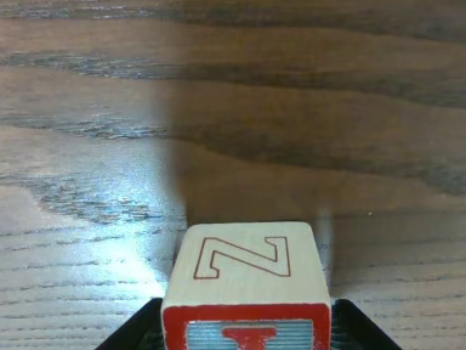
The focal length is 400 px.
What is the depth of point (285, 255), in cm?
8.3
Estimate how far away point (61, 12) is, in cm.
8.0
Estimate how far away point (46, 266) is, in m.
0.102
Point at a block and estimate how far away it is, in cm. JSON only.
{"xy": [245, 312], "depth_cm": 7.0}
